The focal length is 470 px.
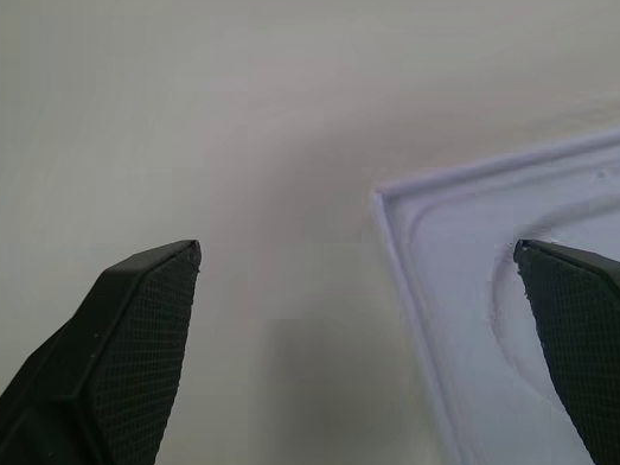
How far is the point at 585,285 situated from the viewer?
74 mm

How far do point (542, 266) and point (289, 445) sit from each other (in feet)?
0.236

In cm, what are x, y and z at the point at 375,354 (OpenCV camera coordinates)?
(1.7, 3.2, 12.3)

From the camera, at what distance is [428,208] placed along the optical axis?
13.5 centimetres

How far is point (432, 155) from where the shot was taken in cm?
13.8

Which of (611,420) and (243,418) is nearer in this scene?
(611,420)

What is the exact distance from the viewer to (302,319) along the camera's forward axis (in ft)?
0.415

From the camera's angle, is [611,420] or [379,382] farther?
[379,382]

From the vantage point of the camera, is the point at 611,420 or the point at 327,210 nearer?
the point at 611,420

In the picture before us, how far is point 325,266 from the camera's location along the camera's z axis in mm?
131

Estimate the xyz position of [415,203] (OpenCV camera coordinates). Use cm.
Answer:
(3.1, -0.8, 13.6)

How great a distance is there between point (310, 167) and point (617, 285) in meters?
0.089

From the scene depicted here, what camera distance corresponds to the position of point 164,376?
0.256ft

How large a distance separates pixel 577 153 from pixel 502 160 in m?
0.024

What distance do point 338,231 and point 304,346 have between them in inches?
1.31

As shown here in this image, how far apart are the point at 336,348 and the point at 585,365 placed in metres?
0.063

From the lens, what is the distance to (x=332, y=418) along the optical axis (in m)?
0.118

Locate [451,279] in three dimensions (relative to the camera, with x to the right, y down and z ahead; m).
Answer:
(0.039, 0.013, 0.129)

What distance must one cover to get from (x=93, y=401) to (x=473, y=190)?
113 mm

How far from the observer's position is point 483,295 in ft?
0.415

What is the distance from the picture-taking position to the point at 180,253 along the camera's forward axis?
0.295 ft
